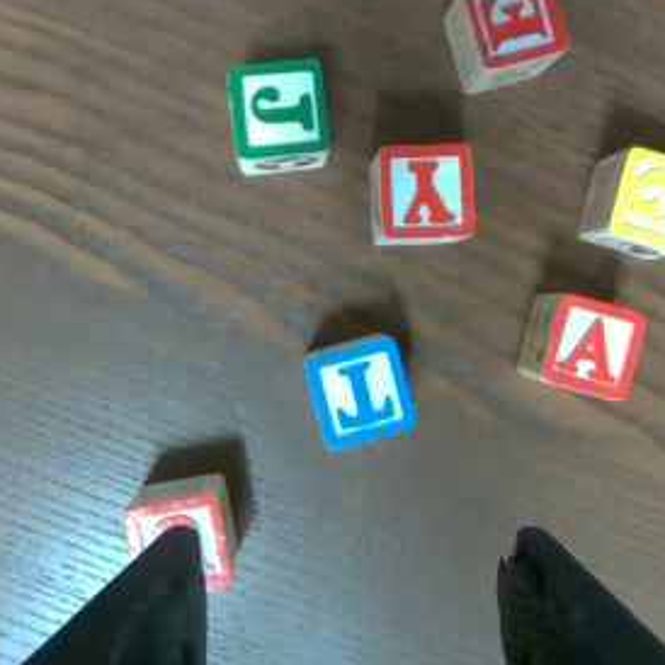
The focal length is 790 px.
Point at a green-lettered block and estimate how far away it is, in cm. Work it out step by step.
Position in the image: (275, 88)
Edges: (274, 64), (285, 170)
Size in pixels = √((285 - 274)² + (170 - 64)²) = 107 px
True size ≈ 3.4 cm
Depth = focal length × true size / size in pixels = 790 × 3.4 / 107 = 25.1 cm
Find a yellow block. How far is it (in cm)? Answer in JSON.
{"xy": [663, 188], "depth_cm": 26.0}
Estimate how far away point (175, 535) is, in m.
0.090
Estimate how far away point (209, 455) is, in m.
0.279
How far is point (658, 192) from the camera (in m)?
0.260
